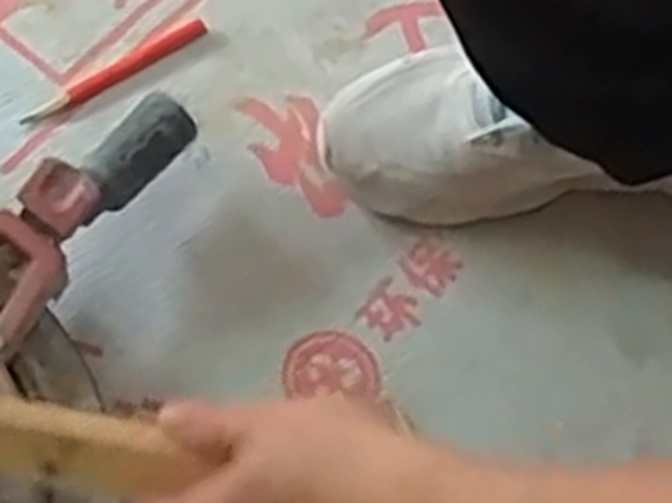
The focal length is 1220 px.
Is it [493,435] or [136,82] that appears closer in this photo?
[493,435]

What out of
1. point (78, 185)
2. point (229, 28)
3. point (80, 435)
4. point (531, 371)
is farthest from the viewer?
point (229, 28)

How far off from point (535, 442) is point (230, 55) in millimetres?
294

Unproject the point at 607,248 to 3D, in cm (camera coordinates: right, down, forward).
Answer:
(15.5, -0.2, 72.8)

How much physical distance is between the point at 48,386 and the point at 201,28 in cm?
26.7

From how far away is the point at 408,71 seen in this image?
71.3 centimetres

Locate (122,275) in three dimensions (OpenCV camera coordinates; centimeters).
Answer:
(-12.2, 1.4, 69.1)

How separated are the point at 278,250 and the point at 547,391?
0.548 feet

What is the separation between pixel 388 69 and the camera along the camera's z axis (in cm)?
71.7

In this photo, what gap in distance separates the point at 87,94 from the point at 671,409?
37.7cm

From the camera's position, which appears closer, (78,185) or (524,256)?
(78,185)

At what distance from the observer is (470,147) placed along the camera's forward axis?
2.232 ft

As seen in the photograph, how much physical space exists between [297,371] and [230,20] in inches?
9.24

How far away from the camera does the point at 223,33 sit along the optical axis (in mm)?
762

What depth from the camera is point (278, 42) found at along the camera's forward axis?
0.765m

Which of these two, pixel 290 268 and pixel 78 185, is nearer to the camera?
pixel 78 185

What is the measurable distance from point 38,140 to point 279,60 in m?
0.159

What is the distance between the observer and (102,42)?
0.751 metres

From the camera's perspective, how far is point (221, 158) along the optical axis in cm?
72.6

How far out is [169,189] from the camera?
0.714 m

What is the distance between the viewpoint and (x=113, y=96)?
28.82 inches

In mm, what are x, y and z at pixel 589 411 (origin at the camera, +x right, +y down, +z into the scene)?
(134, 85, 680)

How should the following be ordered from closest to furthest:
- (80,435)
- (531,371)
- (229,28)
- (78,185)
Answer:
1. (80,435)
2. (78,185)
3. (531,371)
4. (229,28)
